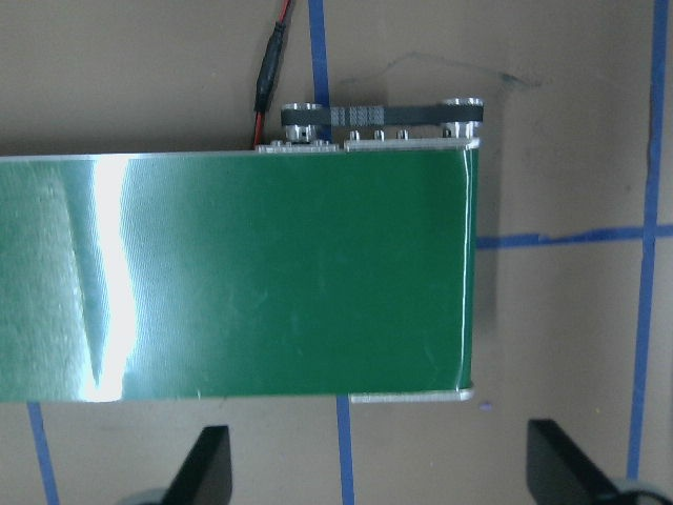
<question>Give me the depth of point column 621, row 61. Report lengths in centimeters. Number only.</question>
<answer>34.4</answer>
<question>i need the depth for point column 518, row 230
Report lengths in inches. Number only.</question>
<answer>14.5</answer>
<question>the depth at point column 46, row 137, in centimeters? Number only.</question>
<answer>34.7</answer>
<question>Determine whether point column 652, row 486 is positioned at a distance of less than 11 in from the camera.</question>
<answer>No.</answer>
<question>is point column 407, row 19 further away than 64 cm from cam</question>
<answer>No.</answer>
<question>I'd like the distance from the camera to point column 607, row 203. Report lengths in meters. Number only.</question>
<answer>0.364</answer>
